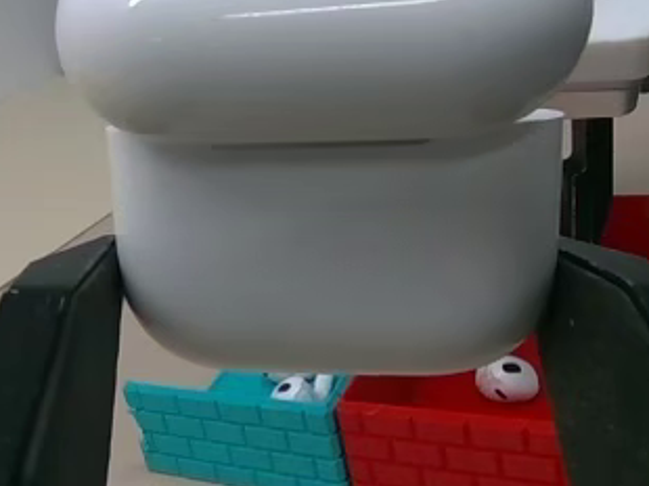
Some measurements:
**Please report the distance between the lens and the case at (317, 135). A rough figure will do. Say it as you would aloud.**
eight centimetres

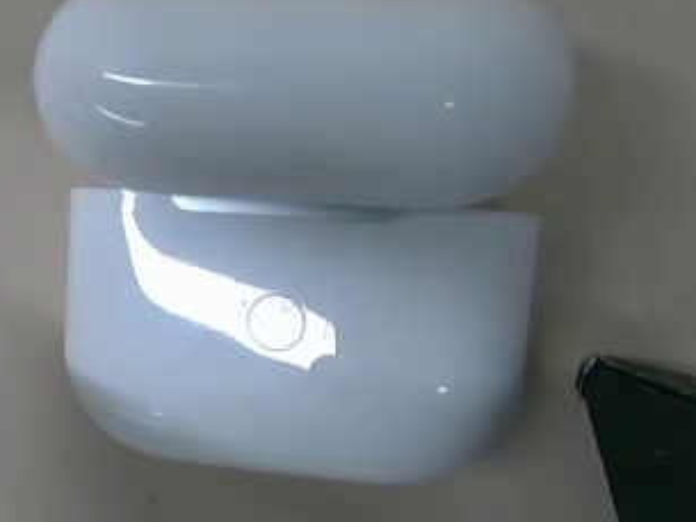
**Please report the distance between the lens and the white case at (300, 213). A rough figure will do. Say it as you would aloud.**
nine centimetres

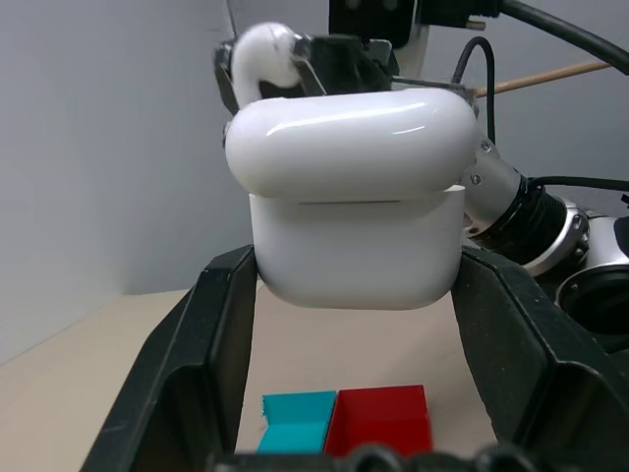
**Please report the distance between the lens and the white case at (356, 206). A rough figure will do. Say it as you would aloud.**
eight centimetres

